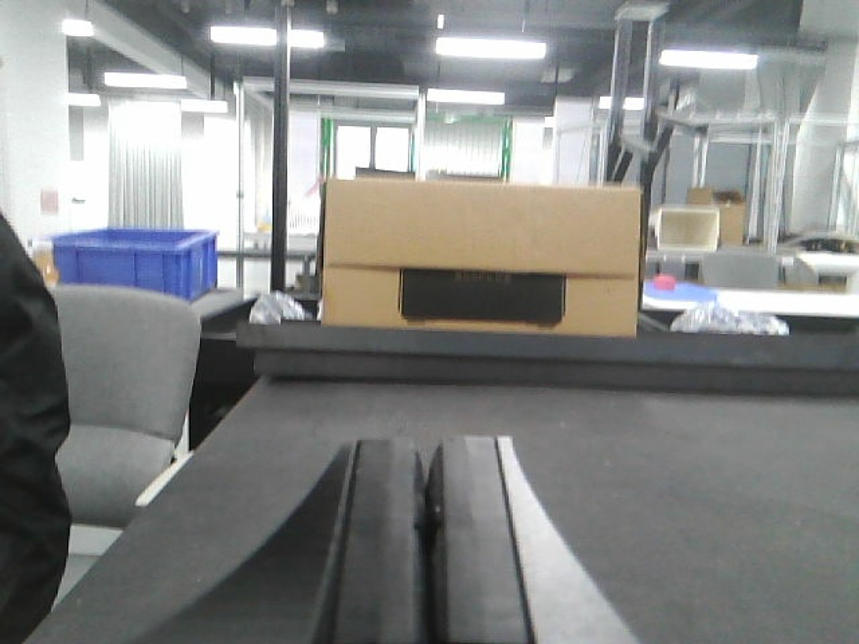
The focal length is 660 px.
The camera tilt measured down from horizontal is 10 deg.
